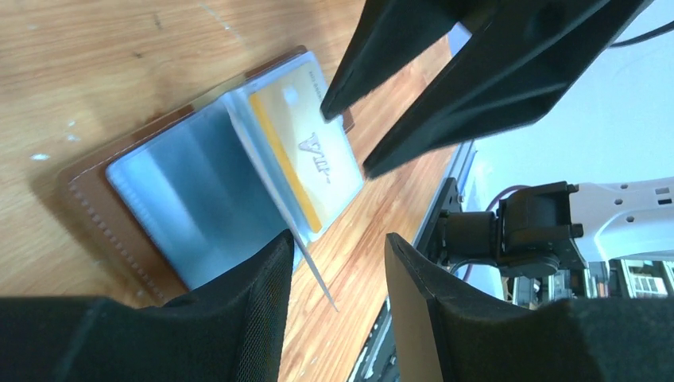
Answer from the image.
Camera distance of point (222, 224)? Approx. 14.4 centimetres.
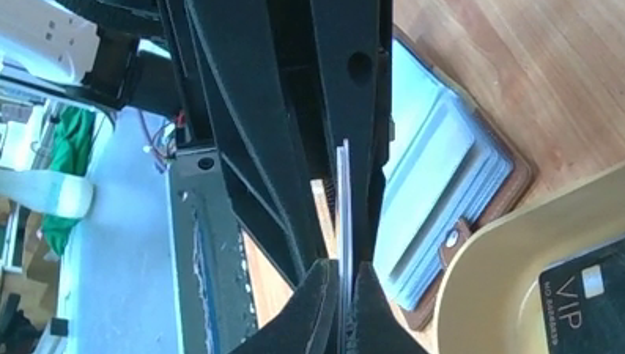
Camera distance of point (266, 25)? Approx. 18.2 centimetres.
